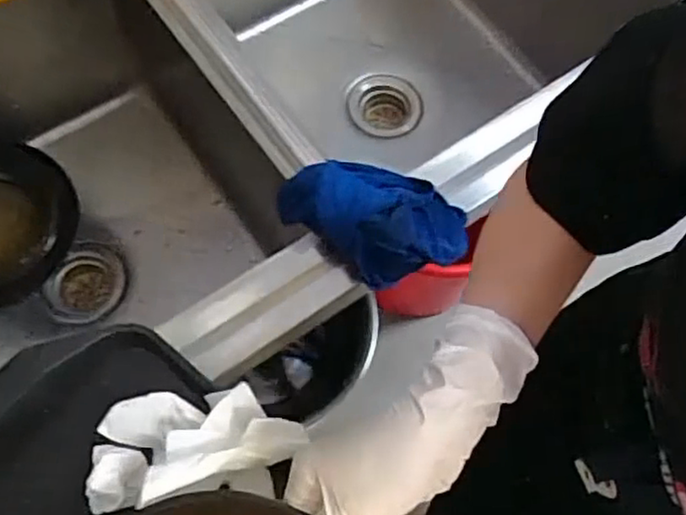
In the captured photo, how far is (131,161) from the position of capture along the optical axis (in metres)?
1.007

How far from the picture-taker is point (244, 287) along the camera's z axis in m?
0.595

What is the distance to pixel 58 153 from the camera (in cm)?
96.8

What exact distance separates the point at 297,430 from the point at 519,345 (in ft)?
0.486

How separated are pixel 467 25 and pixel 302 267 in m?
0.673

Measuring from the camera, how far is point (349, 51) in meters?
1.044

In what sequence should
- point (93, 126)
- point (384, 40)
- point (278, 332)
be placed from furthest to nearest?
point (384, 40) → point (93, 126) → point (278, 332)

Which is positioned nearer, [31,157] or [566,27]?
[31,157]

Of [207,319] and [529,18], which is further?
[529,18]

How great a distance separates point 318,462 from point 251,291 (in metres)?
0.264

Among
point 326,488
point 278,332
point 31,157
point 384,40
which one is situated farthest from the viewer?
point 384,40

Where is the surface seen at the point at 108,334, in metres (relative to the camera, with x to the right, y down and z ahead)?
(-0.161, 0.053, 0.460)

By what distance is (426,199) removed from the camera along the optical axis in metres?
0.616

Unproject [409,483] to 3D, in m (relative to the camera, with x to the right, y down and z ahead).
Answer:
(0.034, 0.115, 0.339)

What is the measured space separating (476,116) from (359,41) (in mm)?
217

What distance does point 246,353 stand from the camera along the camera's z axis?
57.0 cm

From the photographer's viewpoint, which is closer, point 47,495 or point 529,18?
point 47,495

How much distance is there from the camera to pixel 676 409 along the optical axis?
0.347 metres

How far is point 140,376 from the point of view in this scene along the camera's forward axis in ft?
1.535

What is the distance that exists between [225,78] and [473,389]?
0.440 metres

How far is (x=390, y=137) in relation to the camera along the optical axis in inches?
39.45

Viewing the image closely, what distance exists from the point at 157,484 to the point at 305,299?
0.809 ft

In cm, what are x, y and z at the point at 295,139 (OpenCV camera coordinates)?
(-4.6, -11.4, 65.3)
